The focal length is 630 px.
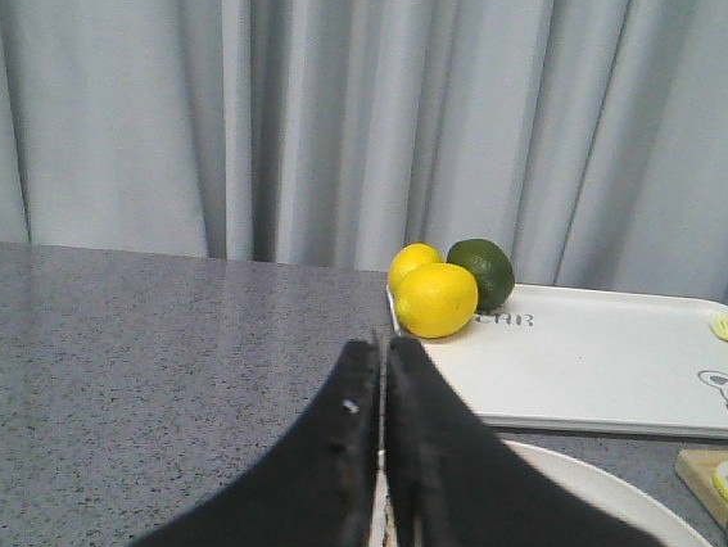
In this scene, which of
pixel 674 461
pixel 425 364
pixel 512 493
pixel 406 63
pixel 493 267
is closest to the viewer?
pixel 512 493

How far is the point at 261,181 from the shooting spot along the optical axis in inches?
29.21

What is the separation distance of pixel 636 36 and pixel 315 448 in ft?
2.289

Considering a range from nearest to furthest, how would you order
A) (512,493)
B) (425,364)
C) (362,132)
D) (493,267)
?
(512,493), (425,364), (493,267), (362,132)

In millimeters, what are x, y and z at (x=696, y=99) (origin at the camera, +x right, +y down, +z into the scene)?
(379, -198, 702)

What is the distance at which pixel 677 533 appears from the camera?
12.37 inches

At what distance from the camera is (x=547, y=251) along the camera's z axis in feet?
2.423

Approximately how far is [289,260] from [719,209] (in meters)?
0.516

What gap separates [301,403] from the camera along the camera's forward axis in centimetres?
45.1

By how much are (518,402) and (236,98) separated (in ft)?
1.426

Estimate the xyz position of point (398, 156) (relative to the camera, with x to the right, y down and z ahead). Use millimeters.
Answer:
(39, -132, 698)

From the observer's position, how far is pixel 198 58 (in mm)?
683

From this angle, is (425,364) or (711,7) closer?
(425,364)

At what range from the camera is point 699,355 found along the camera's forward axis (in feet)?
1.908

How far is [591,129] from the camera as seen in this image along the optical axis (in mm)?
691

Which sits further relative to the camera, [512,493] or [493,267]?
[493,267]

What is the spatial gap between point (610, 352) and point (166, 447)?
1.265ft

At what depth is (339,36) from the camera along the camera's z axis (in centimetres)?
68.8

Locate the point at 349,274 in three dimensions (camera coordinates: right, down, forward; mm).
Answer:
(-16, 1, 719)

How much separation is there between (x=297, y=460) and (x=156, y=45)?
2.188 ft

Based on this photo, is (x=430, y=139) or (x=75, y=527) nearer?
(x=75, y=527)

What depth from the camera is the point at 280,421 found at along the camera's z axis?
16.78 inches

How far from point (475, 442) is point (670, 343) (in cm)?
59.1
